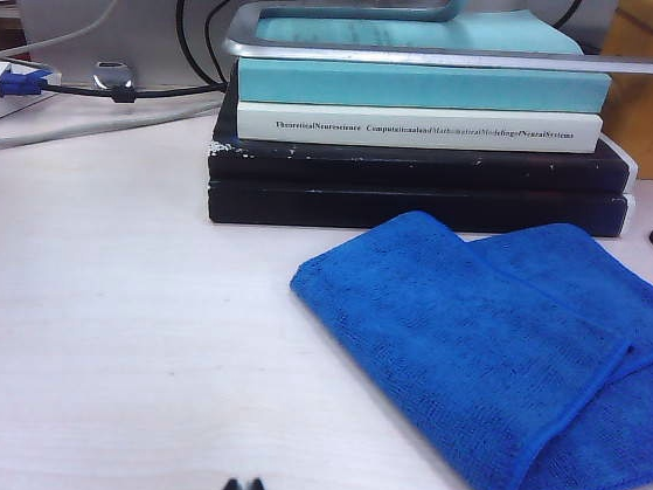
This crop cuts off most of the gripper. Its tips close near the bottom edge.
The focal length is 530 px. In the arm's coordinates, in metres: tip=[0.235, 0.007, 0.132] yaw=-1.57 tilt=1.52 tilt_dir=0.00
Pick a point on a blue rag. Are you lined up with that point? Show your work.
Blue rag: pixel (495, 352)
Spot straight below the gripper: below the picture
Offset right in the picture ~ 0.110 m
Offset up in the picture ~ 0.148 m
Picture right, in the arm's axes = (cos(yaw), sin(yaw)) = (cos(-1.57), sin(-1.57)) = (0.001, -1.000)
Picture up, in the arm's axes = (-sin(yaw), cos(yaw)) = (1.000, 0.001)
Move = offset right * picture right + offset up * picture up = 0.110 * (0.001, -1.000) + 0.148 * (1.000, 0.001) = (0.148, -0.110) m
New position = tip + move = (0.235, 0.007) + (0.148, -0.110) = (0.383, -0.103) m
Length of the move = sqrt(0.148**2 + (-0.110)**2) = 0.184 m
Lined up (within 0.02 m)? 0.184 >= 0.02, so no
